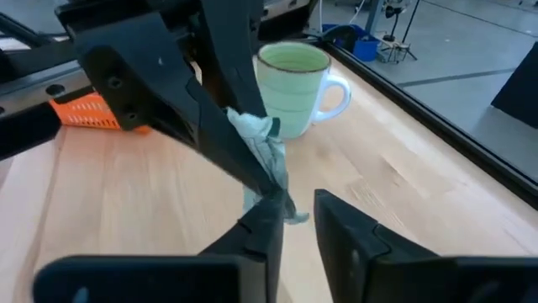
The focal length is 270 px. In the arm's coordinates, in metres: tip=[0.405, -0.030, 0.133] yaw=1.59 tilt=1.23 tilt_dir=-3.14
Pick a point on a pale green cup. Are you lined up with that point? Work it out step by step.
Pale green cup: pixel (294, 77)
Where the gripper would land if it went straight down: below the picture
Error right in the picture ≈ 0.017 m
Error up in the picture ≈ 0.207 m
Picture right, in the arm's axes = (cos(yaw), sin(yaw)) = (cos(1.59), sin(1.59)) = (-0.019, 1.000)
Picture up, in the arm's axes = (-sin(yaw), cos(yaw)) = (-1.000, -0.019)
Move = error right * picture right + error up * picture up = 0.017 * (-0.019, 1.000) + 0.207 * (-1.000, -0.019) = (-0.207, 0.013) m
Goal = tip + move = (0.405, -0.030) + (-0.207, 0.013) = (0.198, -0.017) m
Length of the move = sqrt((-0.207)^2 + 0.013^2) = 0.207 m
Lined up (within 0.02 m)? 0.207 >= 0.02, so no
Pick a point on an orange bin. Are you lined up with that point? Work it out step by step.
Orange bin: pixel (87, 112)
Where the gripper would land if it went straight down: below the picture
Error right in the picture ≈ -0.233 m
Error up in the picture ≈ 0.215 m
Picture right, in the arm's axes = (cos(yaw), sin(yaw)) = (cos(1.59), sin(1.59)) = (-0.019, 1.000)
Picture up, in the arm's axes = (-sin(yaw), cos(yaw)) = (-1.000, -0.019)
Move = error right * picture right + error up * picture up = -0.233 * (-0.019, 1.000) + 0.215 * (-1.000, -0.019) = (-0.211, -0.237) m
Goal = tip + move = (0.405, -0.030) + (-0.211, -0.237) = (0.194, -0.267) m
Length of the move = sqrt((-0.211)^2 + (-0.237)^2) = 0.317 m
Lined up (within 0.02 m)? 0.317 >= 0.02, so no
